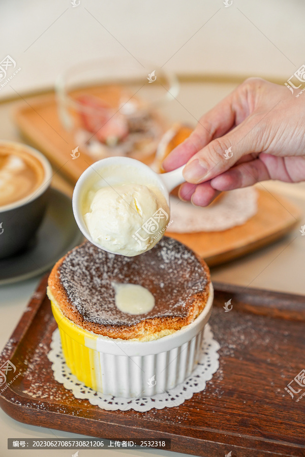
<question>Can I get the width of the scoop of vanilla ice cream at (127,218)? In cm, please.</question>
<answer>4.8 cm</answer>
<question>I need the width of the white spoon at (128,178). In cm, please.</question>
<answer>5.6 cm</answer>
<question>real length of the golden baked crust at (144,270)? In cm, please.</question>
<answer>9.7 cm</answer>
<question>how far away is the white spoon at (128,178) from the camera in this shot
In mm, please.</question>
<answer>408 mm</answer>
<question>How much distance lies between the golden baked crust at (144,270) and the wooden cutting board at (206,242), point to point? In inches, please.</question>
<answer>3.8 in</answer>
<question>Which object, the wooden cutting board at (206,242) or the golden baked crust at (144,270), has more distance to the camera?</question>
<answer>The wooden cutting board</answer>
